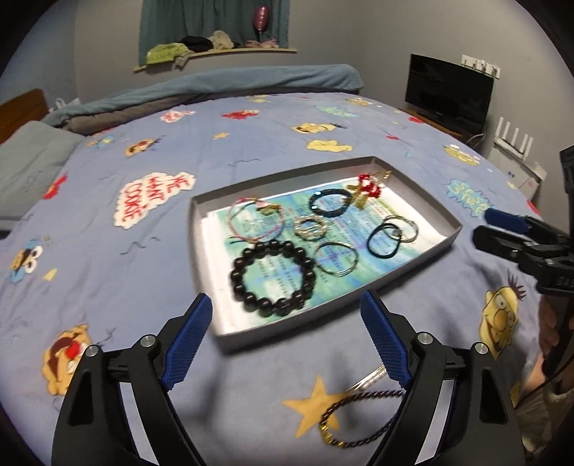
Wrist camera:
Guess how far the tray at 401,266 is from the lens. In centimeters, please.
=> Around 17.4 cm.
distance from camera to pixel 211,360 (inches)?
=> Around 6.0 in.
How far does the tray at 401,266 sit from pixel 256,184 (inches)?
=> Around 8.0 in.
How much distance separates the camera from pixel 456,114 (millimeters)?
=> Around 972 mm.
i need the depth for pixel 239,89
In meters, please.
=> Around 0.892 m.
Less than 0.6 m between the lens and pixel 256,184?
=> Yes.
